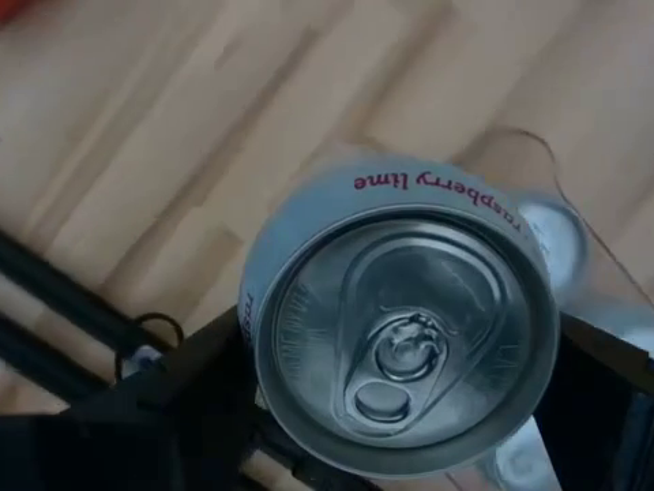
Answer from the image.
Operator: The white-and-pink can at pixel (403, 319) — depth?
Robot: 3.1 in.
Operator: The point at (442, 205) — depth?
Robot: 2.9 in.
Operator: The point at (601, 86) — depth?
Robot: 13.2 in.
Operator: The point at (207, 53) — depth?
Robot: 12.5 in.
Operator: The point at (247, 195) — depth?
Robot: 13.0 in.
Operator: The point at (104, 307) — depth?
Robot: 12.9 in.
